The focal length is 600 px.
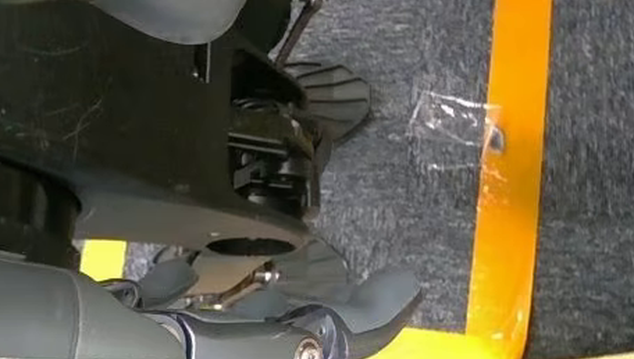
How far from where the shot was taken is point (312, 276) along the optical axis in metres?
0.756

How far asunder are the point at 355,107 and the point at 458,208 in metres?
0.188

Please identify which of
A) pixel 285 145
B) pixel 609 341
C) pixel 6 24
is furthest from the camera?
pixel 609 341

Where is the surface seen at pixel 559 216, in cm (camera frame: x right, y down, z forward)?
(28.5, 4.4, 74.0)

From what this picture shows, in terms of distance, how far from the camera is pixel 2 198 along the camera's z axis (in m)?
0.181

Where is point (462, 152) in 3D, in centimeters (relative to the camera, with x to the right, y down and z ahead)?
(18.2, -3.4, 78.6)

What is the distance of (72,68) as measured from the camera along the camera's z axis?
20.2 centimetres

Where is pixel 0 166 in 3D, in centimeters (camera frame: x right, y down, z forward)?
(-10.1, -0.4, 18.1)

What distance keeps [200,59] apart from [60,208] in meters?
0.094

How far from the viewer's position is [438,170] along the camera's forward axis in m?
0.783

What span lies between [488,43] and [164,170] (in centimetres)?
68.4

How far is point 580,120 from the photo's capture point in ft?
2.537

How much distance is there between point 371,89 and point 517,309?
33.8 centimetres

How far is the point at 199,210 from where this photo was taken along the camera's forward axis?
25.4 cm

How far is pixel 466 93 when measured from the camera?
81.1 centimetres

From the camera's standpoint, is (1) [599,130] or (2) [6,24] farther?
(1) [599,130]

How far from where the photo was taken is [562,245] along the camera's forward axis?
0.729m

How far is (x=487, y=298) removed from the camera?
724 millimetres

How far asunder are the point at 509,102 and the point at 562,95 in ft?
0.206

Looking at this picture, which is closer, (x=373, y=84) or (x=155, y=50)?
(x=155, y=50)

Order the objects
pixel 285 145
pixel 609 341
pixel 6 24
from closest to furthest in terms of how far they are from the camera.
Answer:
pixel 6 24, pixel 285 145, pixel 609 341

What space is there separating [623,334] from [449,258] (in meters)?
0.199
